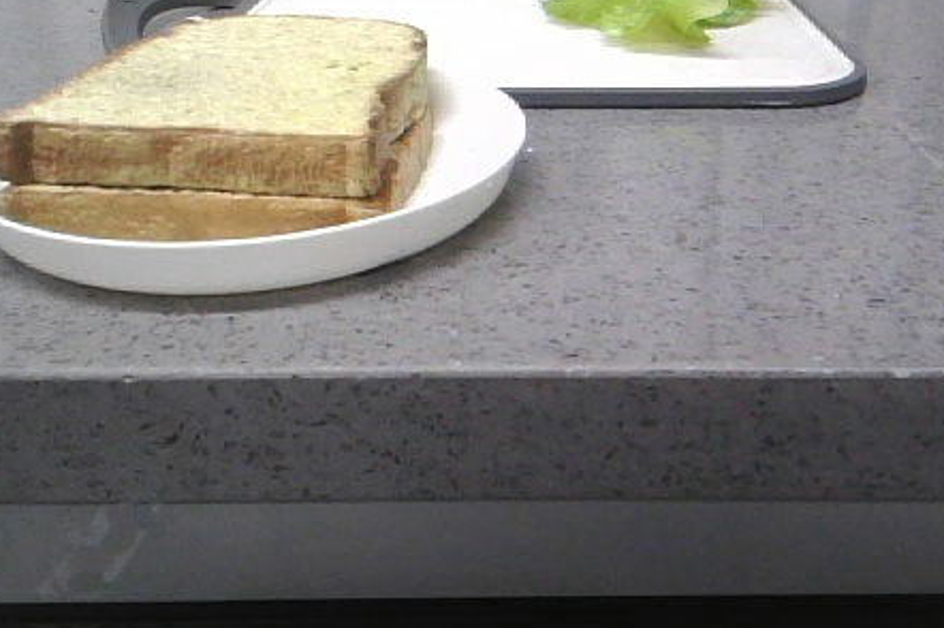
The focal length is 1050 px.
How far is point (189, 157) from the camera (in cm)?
30.2
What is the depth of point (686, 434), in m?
0.264
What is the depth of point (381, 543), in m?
0.304
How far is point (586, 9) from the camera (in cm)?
54.0
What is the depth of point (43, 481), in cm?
26.9
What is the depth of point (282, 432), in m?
0.264
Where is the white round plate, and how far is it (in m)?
(477, 137), 0.398 m
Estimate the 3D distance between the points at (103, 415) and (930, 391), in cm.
20.6
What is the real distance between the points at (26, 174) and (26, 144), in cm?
0.9
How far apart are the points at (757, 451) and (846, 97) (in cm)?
23.0
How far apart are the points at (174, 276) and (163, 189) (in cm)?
3.9
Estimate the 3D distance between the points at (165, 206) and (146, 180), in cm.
1.1
